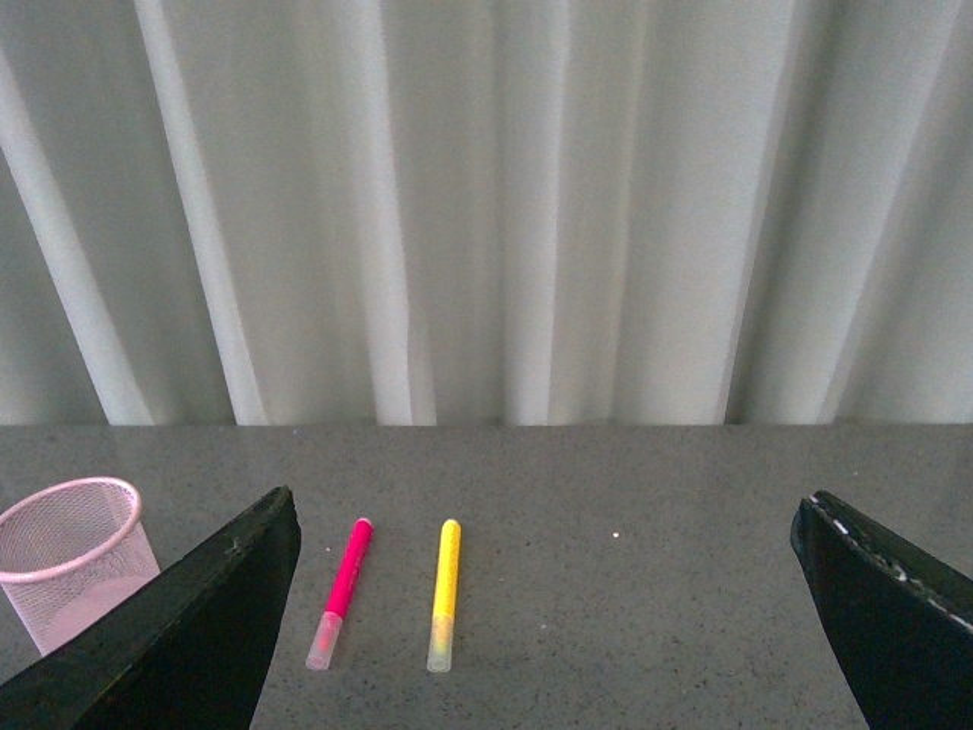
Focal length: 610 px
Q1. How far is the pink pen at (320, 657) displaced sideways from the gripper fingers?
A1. Left: 11.9 cm

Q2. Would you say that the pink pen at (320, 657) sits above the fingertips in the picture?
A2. No

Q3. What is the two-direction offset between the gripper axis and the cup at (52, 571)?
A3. Left: 25.0 cm, down: 19.2 cm

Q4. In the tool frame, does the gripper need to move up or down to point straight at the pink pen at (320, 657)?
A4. Down

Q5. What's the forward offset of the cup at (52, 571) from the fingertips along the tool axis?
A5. 15.6 cm

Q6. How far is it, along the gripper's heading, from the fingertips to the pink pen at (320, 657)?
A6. 17.4 cm

